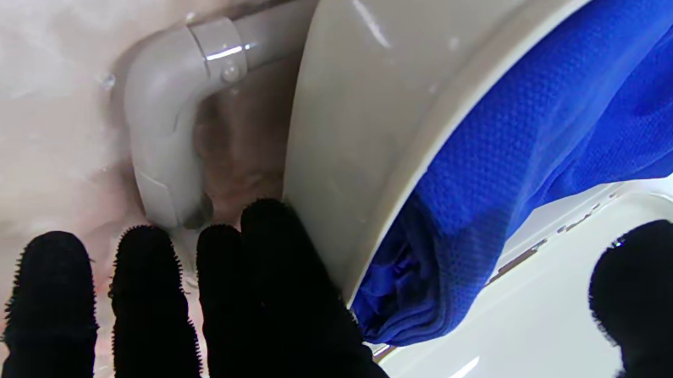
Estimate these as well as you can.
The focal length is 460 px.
sensor-to-pixel (161,38) distance: 11.2 centimeters
distance from camera to pixel (501,4): 7.8 centimeters
pixel (302,203) range from camera: 11.5 centimeters
sensor-to-pixel (353,41) distance: 9.5 centimeters
pixel (95,22) z distance from camera: 10.2 centimeters
distance camera to pixel (125,369): 9.0 centimeters
true distance pixel (369,11) to pixel (302,203): 4.6 centimeters
pixel (353,41) distance from pixel (501,4): 2.8 centimeters
